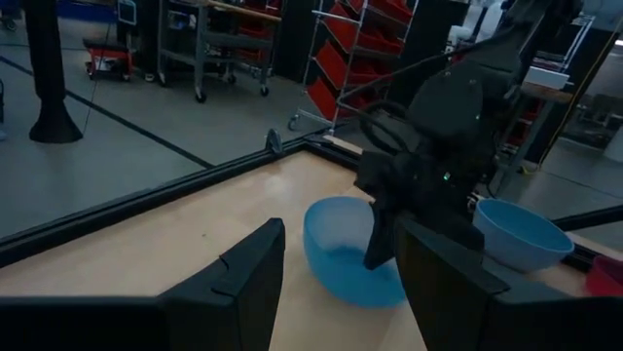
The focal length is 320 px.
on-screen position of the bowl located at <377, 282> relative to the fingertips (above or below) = below
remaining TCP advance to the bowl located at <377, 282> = 7.0 inches
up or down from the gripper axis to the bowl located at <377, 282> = down
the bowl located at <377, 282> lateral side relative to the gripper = right
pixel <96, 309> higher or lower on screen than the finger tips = lower
